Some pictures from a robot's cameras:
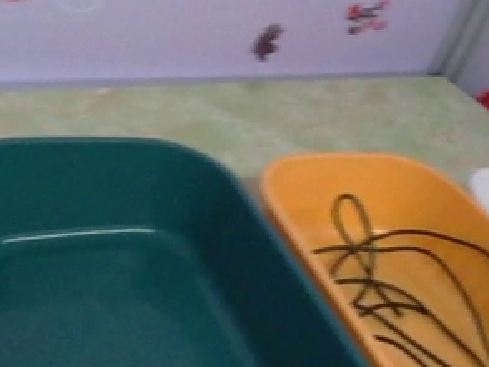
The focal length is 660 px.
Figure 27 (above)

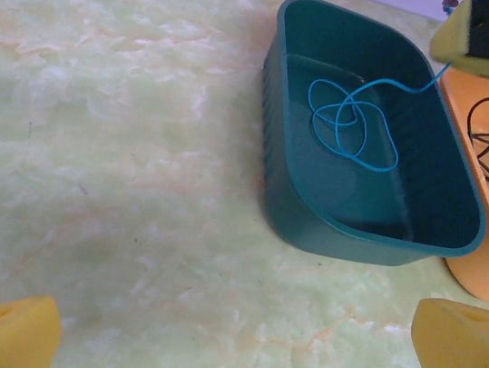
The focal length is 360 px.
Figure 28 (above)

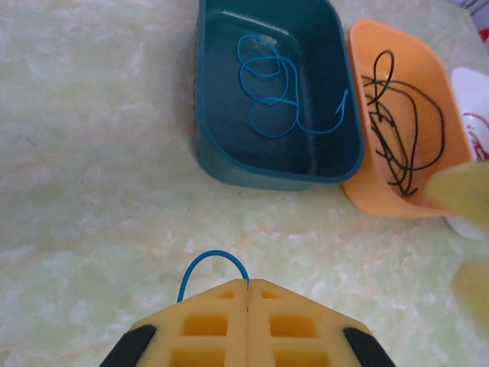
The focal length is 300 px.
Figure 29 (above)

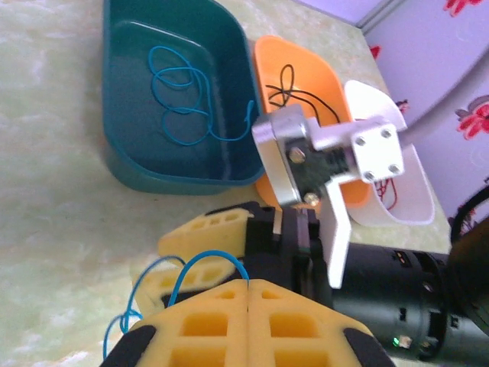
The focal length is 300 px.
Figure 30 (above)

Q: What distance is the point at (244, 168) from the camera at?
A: roughly 33.3 cm
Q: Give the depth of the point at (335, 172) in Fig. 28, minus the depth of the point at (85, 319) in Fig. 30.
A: 8.9 cm
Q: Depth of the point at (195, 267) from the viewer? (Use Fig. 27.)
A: roughly 40.3 cm
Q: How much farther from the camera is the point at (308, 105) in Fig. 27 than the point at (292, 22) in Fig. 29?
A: 28.2 cm
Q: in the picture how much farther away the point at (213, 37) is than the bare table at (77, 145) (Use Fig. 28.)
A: roughly 11.2 cm
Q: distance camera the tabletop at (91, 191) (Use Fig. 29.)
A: roughly 24.2 cm
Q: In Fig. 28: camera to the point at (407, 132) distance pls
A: roughly 35.1 cm
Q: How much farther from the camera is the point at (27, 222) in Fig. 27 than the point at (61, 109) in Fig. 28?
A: 12.0 cm
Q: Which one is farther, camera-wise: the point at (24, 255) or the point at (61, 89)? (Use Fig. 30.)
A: the point at (61, 89)
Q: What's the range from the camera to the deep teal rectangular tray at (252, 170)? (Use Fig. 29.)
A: roughly 23.0 cm
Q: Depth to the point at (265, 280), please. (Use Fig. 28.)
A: roughly 25.1 cm
